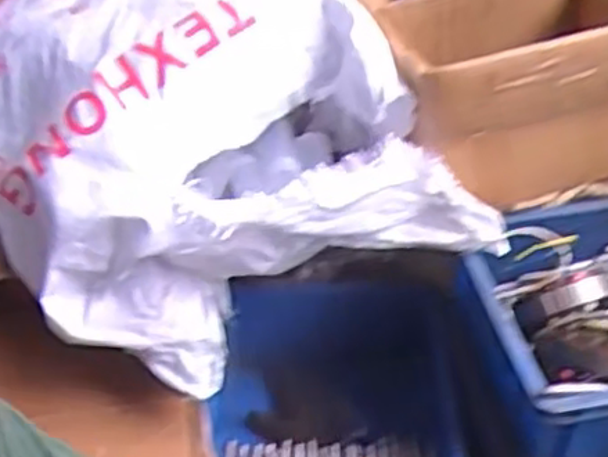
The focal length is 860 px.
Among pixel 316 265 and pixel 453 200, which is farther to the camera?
pixel 316 265

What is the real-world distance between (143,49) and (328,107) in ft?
0.732

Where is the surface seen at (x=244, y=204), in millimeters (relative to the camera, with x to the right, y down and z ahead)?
(-58, -24, 841)

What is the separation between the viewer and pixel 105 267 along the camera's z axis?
0.918 metres

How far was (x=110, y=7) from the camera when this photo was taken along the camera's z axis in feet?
3.603

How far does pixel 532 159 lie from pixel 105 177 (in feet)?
1.644

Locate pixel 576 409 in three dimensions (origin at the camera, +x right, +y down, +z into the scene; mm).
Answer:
(259, 172, 821)

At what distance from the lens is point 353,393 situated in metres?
1.135

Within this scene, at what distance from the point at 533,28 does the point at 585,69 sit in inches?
7.39

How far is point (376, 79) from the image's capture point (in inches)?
39.26

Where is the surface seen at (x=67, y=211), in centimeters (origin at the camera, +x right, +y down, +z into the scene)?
(-25.1, -1.8, 90.7)

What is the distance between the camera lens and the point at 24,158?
38.70 inches

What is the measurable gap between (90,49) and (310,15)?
26.3 cm

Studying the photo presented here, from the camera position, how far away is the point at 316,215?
2.891ft

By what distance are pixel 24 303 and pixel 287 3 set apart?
0.471m

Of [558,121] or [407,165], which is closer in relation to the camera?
[407,165]

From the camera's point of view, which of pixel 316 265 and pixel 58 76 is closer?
pixel 58 76

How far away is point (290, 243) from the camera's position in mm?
912

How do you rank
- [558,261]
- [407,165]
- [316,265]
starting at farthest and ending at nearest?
1. [316,265]
2. [558,261]
3. [407,165]

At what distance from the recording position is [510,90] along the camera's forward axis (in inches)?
38.23

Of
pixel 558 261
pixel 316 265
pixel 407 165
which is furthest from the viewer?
pixel 316 265

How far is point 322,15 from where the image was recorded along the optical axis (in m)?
1.008

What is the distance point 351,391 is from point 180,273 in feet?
1.023
